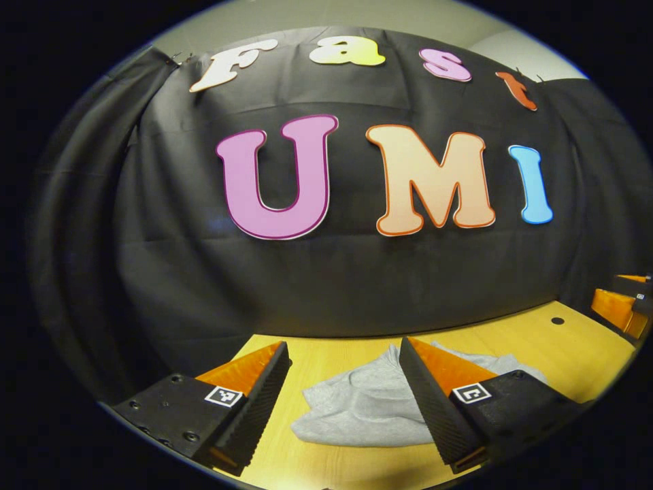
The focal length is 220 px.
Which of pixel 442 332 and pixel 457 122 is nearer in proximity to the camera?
pixel 457 122

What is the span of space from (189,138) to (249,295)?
0.54m

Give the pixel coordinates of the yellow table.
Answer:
(588, 346)

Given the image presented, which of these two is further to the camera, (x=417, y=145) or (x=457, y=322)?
(x=457, y=322)

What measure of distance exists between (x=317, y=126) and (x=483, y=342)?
73.1 cm

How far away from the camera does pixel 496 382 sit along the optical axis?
0.05m

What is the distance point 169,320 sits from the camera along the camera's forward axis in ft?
1.70

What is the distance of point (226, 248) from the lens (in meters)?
0.50

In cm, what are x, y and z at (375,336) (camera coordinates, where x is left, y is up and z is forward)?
(-13.5, -29.2, 55.1)

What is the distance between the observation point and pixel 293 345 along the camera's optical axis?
0.55m

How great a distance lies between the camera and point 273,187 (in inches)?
18.48

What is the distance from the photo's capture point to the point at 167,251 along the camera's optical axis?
19.77 inches

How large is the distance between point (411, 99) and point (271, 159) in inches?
15.98

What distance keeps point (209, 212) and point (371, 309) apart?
494 mm

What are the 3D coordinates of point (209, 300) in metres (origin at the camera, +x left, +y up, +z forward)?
(0.334, -0.174, 0.534)

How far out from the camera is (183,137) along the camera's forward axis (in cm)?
46.2

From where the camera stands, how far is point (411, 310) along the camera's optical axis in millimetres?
509
